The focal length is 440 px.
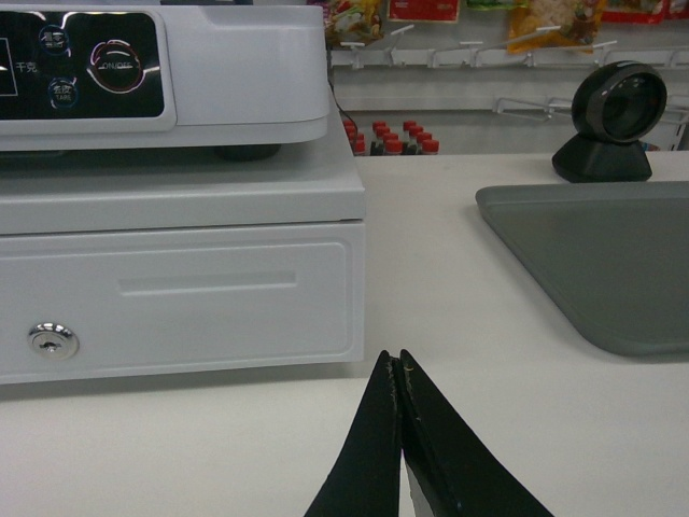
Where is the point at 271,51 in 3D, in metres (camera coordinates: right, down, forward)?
(-0.031, -0.085, 0.170)

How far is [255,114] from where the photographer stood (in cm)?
17.6

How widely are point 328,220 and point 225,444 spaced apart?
0.383 feet

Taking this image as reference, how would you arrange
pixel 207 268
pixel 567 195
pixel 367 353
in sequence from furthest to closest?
pixel 567 195 → pixel 367 353 → pixel 207 268

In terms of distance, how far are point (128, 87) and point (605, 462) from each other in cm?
25.9

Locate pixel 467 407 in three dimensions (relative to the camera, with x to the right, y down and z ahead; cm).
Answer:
(6.1, 7.4, 22.5)

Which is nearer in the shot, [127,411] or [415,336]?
[127,411]

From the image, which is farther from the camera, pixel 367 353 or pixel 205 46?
pixel 367 353

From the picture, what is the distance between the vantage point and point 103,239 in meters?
0.182

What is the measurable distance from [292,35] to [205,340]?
5.64 inches

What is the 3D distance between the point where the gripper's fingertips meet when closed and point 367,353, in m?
0.164

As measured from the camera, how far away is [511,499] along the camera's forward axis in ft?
0.199

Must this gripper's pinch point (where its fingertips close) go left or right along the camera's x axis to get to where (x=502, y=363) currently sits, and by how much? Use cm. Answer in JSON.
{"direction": "right", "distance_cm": 8.1}

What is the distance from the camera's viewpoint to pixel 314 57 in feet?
0.583

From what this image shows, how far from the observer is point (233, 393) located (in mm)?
231

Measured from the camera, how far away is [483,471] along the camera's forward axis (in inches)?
2.57

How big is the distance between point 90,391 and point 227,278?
0.110 metres

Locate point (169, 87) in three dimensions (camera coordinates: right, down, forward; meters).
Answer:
(-0.070, -0.070, 0.169)

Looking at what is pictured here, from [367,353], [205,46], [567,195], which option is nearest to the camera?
[205,46]

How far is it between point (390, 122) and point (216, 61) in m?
0.997

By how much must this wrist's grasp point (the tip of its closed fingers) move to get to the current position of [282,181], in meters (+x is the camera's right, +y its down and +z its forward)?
(-0.038, -0.060, 0.090)

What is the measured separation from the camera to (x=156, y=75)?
16.7 cm

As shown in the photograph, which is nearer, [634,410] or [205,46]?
[205,46]

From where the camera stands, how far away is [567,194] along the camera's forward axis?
0.473m

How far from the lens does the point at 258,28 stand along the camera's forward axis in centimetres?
16.7

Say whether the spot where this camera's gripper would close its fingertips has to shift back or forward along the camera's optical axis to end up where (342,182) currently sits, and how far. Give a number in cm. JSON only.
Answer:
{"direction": "forward", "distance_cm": 9.1}

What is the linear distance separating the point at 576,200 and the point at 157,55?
0.447 m
